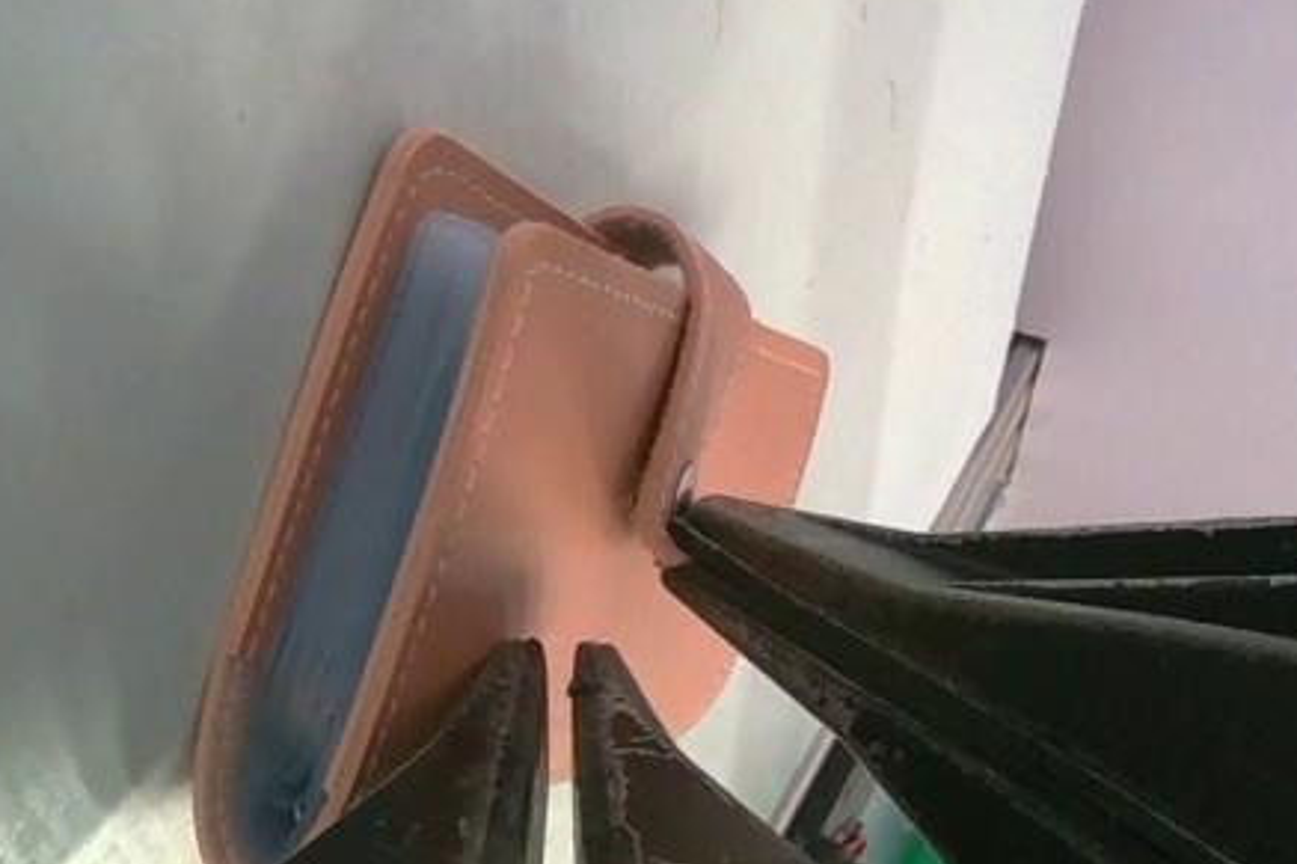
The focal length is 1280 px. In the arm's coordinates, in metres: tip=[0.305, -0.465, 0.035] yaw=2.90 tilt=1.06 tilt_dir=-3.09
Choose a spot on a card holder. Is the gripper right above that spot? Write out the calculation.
Card holder: at (553, 375)
Spot straight below the gripper: (387, 599)
Offset right in the image ≈ 0.002 m
Offset up in the image ≈ 0.037 m
Image right, in the arm's axes = (cos(yaw), sin(yaw)) = (cos(2.90), sin(2.90)) = (-0.971, 0.239)
Image up, in the arm's axes = (-sin(yaw), cos(yaw)) = (-0.239, -0.971)
Move = offset right × image right + offset up × image up = 0.002 × (-0.971, 0.239) + 0.037 × (-0.239, -0.971) = (-0.011, -0.035) m
New position = tip + move = (0.305, -0.465) + (-0.011, -0.035) = (0.294, -0.500) m
Length of the move = √((-0.011)² + (-0.035)²) = 0.037 m
Lined up (within 0.02 m)? 0.037 ≥ 0.02, so no
